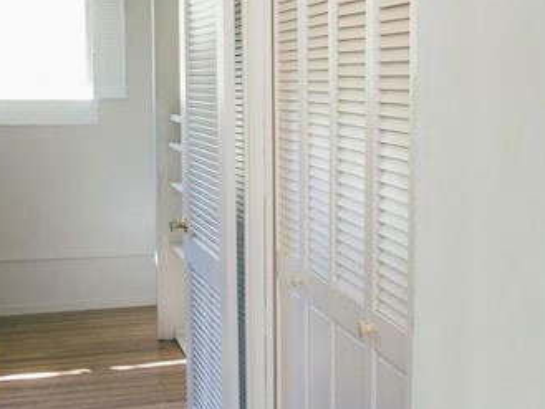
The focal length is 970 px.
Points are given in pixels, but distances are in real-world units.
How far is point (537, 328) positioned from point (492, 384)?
0.46 ft

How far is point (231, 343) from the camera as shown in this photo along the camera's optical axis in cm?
301

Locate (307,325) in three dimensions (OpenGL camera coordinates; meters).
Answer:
(0.09, -0.33, -2.63)

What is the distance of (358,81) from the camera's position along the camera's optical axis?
2.18m

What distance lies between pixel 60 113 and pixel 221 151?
351 cm

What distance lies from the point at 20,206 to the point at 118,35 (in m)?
1.24

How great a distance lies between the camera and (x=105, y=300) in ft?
21.1

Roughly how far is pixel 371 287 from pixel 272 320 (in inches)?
30.5

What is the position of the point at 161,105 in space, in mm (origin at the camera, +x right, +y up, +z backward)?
(-593, 533, -5273)

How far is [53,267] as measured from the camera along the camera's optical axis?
6326 mm

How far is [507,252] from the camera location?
183 centimetres

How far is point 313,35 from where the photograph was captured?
2446 millimetres

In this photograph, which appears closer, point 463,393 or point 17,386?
point 463,393

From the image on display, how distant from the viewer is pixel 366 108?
83.6 inches

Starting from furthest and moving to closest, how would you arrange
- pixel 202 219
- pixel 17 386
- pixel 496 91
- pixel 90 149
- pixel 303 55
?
pixel 90 149 > pixel 17 386 > pixel 202 219 > pixel 303 55 > pixel 496 91

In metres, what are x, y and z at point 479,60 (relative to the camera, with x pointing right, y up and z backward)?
(0.38, 0.27, -1.78)

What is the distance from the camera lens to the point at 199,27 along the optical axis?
3.41 meters

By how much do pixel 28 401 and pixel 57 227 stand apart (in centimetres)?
191

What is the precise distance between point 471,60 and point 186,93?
1954 mm

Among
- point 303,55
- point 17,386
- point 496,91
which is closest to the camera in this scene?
point 496,91

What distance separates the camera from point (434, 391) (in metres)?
1.84

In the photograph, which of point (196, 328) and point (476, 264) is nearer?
point (476, 264)
